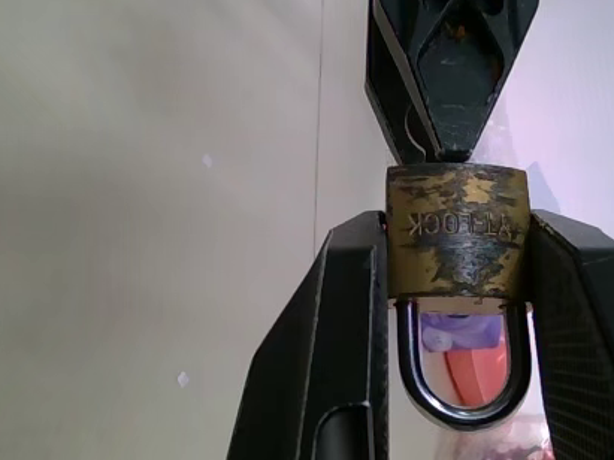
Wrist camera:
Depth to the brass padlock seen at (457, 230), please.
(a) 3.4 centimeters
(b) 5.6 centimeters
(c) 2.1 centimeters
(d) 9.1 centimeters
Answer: (d)
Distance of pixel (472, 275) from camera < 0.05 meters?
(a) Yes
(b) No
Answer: (b)
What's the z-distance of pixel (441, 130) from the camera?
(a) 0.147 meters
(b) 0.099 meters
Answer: (b)
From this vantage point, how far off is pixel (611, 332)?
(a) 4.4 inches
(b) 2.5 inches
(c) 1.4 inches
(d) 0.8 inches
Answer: (b)
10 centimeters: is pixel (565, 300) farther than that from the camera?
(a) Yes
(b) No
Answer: (b)
